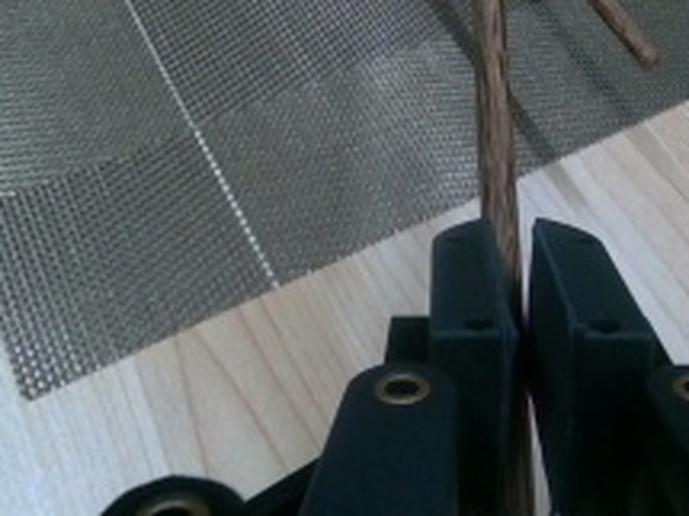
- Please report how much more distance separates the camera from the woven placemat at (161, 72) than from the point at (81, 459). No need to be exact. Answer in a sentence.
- It's 44 millimetres deeper.
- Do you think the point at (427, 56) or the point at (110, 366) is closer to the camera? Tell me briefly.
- the point at (110, 366)
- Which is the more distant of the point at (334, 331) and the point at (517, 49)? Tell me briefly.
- Farther: the point at (517, 49)
